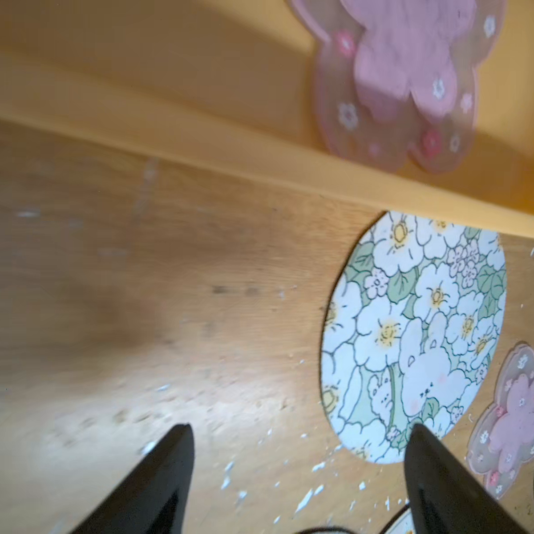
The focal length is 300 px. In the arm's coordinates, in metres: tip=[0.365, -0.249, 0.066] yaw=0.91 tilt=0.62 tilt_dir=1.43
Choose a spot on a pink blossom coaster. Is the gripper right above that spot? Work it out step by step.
Pink blossom coaster: at (406, 78)
Spot straight below the gripper: (229, 366)
Error right in the image ≈ 0.092 m
Error up in the image ≈ 0.126 m
Image right, in the arm's axes = (cos(yaw), sin(yaw)) = (cos(0.91), sin(0.91)) = (0.614, 0.790)
Image up, in the arm's axes = (-sin(yaw), cos(yaw)) = (-0.790, 0.614)
Move = error right × image right + error up × image up = 0.092 × (0.614, 0.790) + 0.126 × (-0.790, 0.614) = (-0.043, 0.150) m
Target = tip + move = (0.365, -0.249) + (-0.043, 0.150) = (0.322, -0.099) m
Length of the move = √((-0.043)² + 0.150²) = 0.156 m
Lined up (within 0.02 m)? 0.156 ≥ 0.02, so no
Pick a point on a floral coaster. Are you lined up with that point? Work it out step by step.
Floral coaster: at (414, 332)
Spot straight below the gripper: (229, 366)
Error right in the image ≈ 0.127 m
Error up in the image ≈ -0.010 m (measured parallel to the ground, though from here the point appears above the landing spot)
Image right, in the arm's axes = (cos(yaw), sin(yaw)) = (cos(0.91), sin(0.91)) = (0.614, 0.790)
Image up, in the arm's axes = (-sin(yaw), cos(yaw)) = (-0.790, 0.614)
Move = error right × image right + error up × image up = 0.127 × (0.614, 0.790) + (-0.010) × (-0.790, 0.614) = (0.086, 0.094) m
Target = tip + move = (0.365, -0.249) + (0.086, 0.094) = (0.451, -0.155) m
Length of the move = √(0.086² + 0.094²) = 0.127 m
Lined up (within 0.02 m)? 0.127 ≥ 0.02, so no
